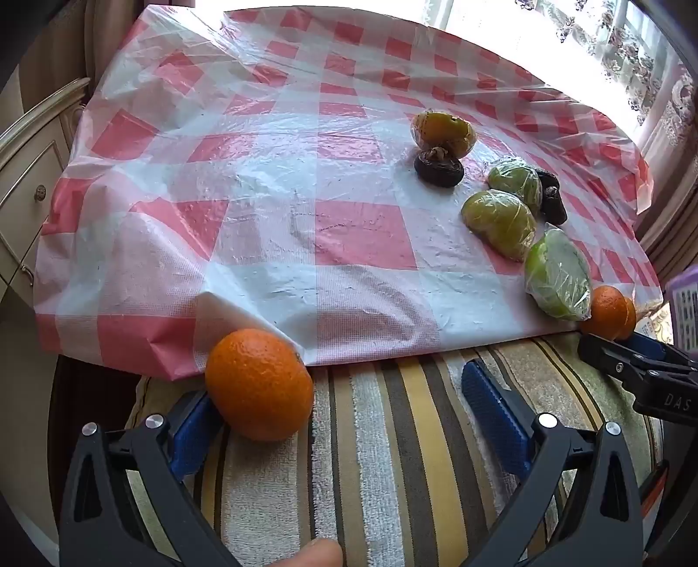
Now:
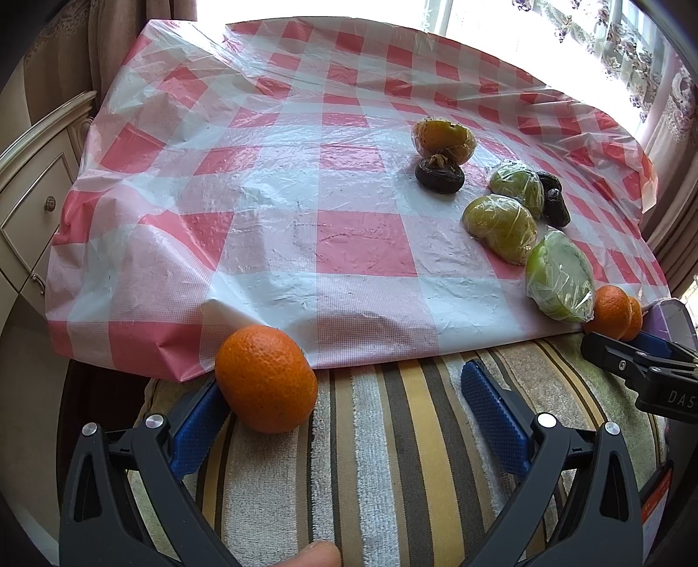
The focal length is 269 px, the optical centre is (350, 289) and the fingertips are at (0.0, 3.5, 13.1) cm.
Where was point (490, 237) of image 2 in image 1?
[489, 232]
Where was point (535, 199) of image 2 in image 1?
[534, 196]
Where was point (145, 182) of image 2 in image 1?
[137, 169]
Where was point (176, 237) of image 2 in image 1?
[168, 226]
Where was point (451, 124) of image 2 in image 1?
[452, 118]
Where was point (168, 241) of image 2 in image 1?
[160, 230]
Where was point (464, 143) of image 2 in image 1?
[464, 137]
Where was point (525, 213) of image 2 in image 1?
[525, 209]
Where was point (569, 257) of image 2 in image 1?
[568, 255]
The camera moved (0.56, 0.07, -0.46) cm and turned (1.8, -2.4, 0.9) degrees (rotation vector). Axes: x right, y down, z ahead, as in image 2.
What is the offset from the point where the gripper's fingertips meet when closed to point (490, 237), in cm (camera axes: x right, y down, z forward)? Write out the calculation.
Same point in image 1: (489, 232)
Lens distortion: too large to triangulate
Estimated depth ≈ 16.7 cm
Right of the camera ≈ 9.7 cm
Down from the camera ≈ -3.6 cm
From the fingertips = (right, down, depth) − fingertips = (9.7, -3.6, 16.7) − (0.0, 3.5, 13.1) = (9.7, -7.1, 3.6) cm
Would closing now pinch that exact spot? no
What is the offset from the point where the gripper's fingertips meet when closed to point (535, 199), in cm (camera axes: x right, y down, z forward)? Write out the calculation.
Same point in image 1: (534, 196)
Lens distortion: large, but it has little effect on this depth
With the camera's turn undone = (534, 196) rotated by (-1.8, 2.4, -0.9) degrees = (547, 200)
Shift in x = 547 − 535 = 12 px
Pixels from centre = 547 − 350 = 197 px
Depth = (focal length × move right − pixels from centre × move ahead) ÷ shift = (269 × 0.56 − 197 × (-0.46)) ÷ 12 = (150.64 − (-90.62)) ÷ 12 = 241.26 ÷ 12 = 20.1 cm
Right of the camera ≈ 17.6 cm
Down from the camera ≈ -8.5 cm
From the fingertips = (right, down, depth) − fingertips = (17.6, -8.5, 20.1) − (0.0, 3.5, 13.1) = (17.6, -12.0, 7.0) cm
Would closing now pinch that exact spot? no
